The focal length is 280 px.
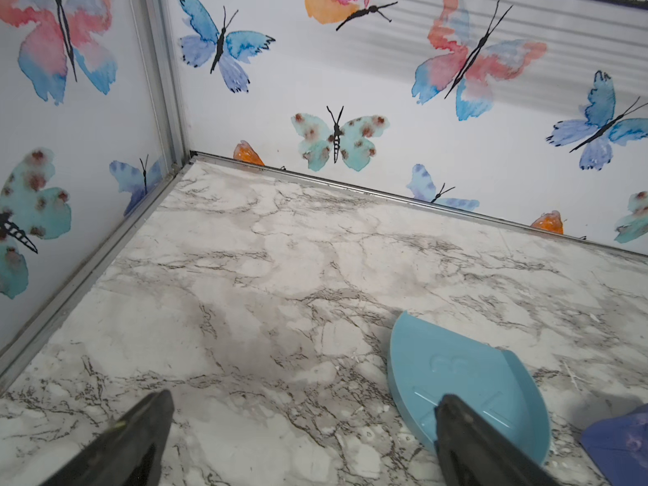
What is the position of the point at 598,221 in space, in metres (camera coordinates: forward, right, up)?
(0.506, 0.453, 0.034)

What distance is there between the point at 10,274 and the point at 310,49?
42.8 centimetres

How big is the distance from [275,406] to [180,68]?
1.525ft

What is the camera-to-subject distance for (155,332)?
0.247 m

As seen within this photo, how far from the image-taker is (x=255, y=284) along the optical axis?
30.6cm

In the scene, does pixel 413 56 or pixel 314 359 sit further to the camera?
pixel 413 56

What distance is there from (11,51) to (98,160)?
0.123m

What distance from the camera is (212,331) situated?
0.852ft

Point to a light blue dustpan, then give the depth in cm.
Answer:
[457, 380], 27.8 cm

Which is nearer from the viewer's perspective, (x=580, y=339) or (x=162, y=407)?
(x=162, y=407)

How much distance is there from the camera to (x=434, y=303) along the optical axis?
0.341m

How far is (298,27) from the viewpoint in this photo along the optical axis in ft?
1.220

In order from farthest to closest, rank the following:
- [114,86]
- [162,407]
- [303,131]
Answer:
[303,131] → [114,86] → [162,407]

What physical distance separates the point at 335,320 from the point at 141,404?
23.1 cm

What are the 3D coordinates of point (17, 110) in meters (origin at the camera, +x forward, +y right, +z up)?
(0.240, -0.291, 0.118)

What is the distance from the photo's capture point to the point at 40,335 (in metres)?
0.224

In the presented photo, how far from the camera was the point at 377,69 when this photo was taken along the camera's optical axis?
396mm

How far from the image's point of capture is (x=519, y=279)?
0.401 meters
